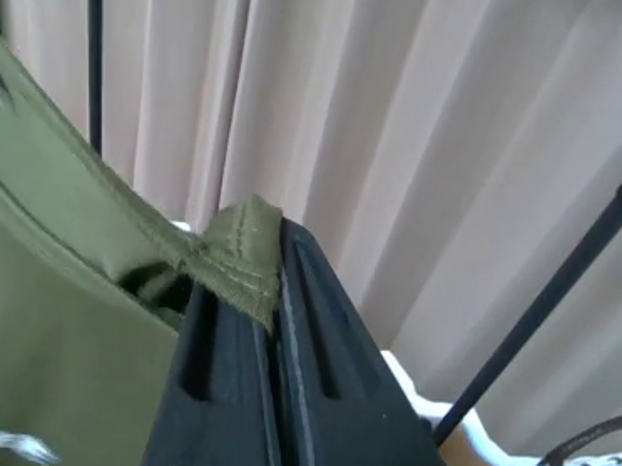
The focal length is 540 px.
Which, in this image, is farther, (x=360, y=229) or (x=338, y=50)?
(x=360, y=229)

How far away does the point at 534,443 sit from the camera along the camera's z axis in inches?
46.56

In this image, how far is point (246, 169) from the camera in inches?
42.40

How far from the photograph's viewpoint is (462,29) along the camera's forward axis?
78.1cm

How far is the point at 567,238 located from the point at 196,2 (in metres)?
0.696

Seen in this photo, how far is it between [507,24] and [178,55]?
54.3 cm

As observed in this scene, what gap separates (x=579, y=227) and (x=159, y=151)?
30.23 inches

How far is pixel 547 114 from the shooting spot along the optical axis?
79.7 centimetres

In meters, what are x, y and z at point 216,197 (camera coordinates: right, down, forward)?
(-0.201, -0.074, 1.167)

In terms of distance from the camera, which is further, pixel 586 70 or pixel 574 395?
pixel 574 395

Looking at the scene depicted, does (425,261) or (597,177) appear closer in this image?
(597,177)

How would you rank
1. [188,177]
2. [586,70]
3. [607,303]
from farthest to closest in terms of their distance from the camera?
[188,177]
[607,303]
[586,70]

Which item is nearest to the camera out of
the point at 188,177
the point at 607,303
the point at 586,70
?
the point at 586,70

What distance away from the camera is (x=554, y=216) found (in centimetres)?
87.0

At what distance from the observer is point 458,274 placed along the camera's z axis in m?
1.007

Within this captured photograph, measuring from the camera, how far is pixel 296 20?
0.871 meters

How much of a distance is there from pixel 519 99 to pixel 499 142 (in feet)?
0.225

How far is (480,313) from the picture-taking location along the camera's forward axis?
1.025 metres

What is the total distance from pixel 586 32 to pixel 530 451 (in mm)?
858

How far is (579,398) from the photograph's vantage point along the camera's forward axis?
106.9 centimetres

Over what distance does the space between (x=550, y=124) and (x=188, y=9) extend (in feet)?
1.935

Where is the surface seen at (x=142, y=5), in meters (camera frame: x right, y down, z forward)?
(-0.292, -0.399, 0.942)

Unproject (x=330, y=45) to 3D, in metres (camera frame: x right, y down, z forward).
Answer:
(0.027, -0.280, 0.851)
